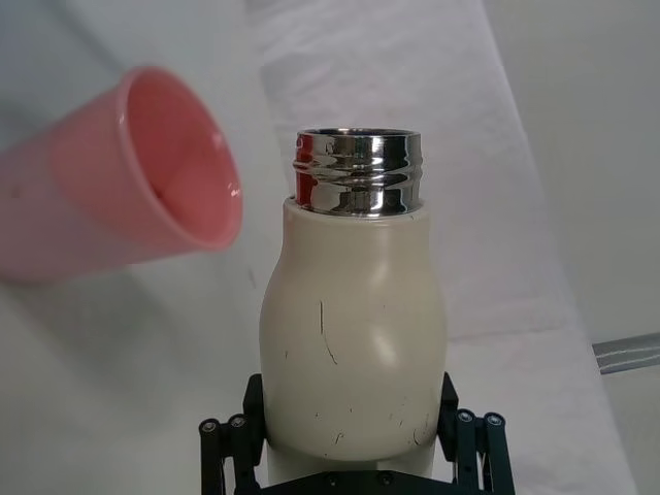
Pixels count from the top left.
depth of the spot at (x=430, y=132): 54 cm
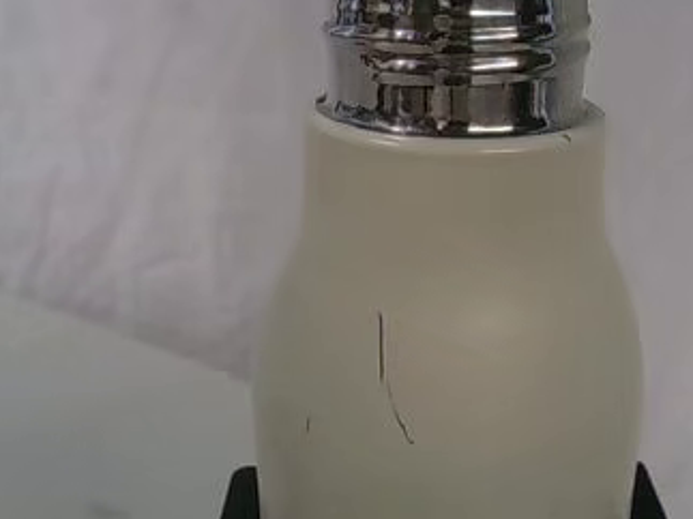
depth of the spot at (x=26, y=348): 54 cm
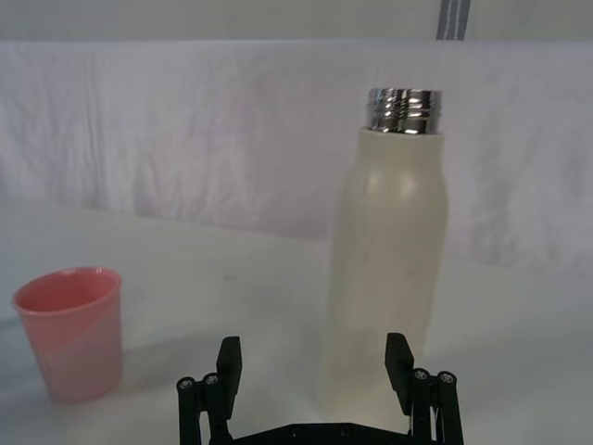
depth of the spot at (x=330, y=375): 24 cm
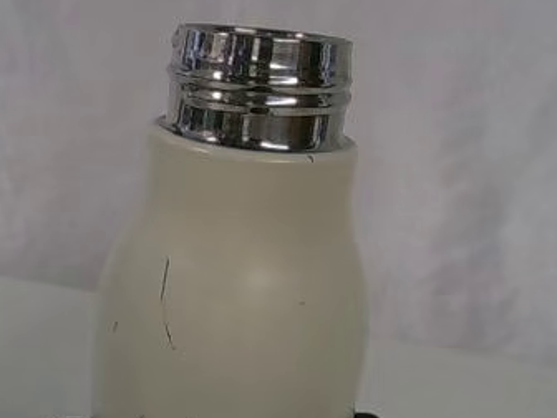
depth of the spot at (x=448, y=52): 51 cm
